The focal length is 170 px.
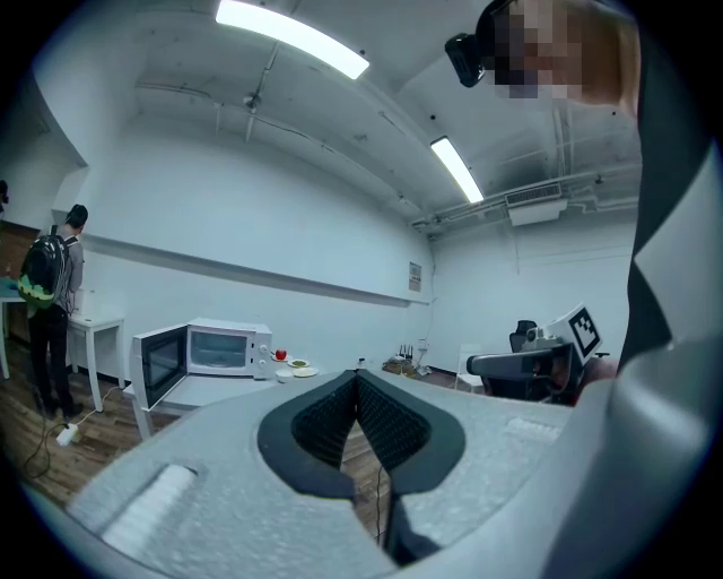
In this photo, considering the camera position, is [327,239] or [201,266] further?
[327,239]

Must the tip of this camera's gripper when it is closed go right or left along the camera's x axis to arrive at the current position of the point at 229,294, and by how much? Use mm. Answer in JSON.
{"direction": "left", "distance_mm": 1399}

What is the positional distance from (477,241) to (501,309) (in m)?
1.417

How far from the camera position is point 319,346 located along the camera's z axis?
218.2cm

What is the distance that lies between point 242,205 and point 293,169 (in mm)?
860

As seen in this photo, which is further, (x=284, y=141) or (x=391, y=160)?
(x=391, y=160)

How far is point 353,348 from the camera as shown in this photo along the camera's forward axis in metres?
2.504

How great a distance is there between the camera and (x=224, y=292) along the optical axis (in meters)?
1.549

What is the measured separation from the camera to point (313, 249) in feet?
6.779

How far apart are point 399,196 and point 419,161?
61.2cm

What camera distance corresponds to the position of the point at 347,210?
241.2cm

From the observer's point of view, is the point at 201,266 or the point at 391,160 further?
the point at 391,160

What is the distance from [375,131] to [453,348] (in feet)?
12.656

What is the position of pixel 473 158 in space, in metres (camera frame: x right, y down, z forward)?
(1.647, -1.845, 1.835)

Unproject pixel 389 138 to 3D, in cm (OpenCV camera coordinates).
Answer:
(39.3, -194.8, 180.4)

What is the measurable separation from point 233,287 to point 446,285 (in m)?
3.716

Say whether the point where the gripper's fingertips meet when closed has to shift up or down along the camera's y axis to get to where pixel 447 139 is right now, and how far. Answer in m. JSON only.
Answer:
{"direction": "up", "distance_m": 1.511}

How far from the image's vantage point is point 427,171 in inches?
88.76

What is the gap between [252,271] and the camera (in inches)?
68.52

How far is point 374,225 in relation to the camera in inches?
107.30

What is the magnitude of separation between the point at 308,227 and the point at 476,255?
3121 millimetres

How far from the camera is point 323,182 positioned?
7.196 feet

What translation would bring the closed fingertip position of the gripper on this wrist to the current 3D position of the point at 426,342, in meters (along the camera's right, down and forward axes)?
(1.462, 1.151, 3.386)

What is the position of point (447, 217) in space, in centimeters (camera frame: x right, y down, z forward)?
(169.7, -133.0, 292.4)

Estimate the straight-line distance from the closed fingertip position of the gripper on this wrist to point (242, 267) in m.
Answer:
1.943
